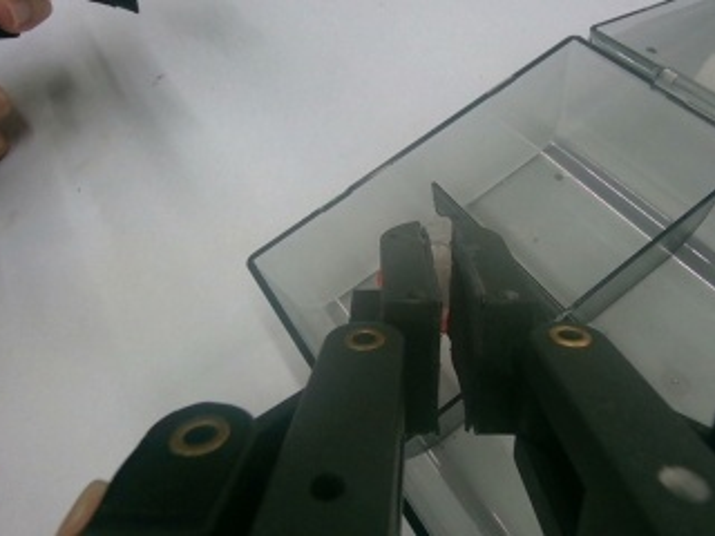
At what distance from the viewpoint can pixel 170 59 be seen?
27.2 centimetres

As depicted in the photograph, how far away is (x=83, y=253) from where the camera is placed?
220mm

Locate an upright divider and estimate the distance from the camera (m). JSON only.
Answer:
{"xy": [644, 251], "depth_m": 0.127}

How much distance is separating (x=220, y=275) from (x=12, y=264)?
0.106m

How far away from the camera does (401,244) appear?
96 mm

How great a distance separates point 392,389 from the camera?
0.063 meters

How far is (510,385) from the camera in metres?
0.075

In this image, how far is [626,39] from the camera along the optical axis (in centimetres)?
19.7

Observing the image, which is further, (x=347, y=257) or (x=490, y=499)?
(x=347, y=257)

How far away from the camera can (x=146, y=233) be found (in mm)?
216

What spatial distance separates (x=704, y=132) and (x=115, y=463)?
0.208 meters

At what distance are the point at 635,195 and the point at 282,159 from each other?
14.2 cm

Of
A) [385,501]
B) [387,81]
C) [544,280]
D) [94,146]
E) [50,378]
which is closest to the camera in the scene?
[385,501]

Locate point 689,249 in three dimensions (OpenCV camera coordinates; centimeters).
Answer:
(10.7, -0.6, 14.7)

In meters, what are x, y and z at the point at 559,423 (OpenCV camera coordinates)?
(0.025, 0.019, 0.058)

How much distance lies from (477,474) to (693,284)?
89 mm

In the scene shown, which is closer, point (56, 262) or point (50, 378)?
point (50, 378)

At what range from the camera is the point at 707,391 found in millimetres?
128
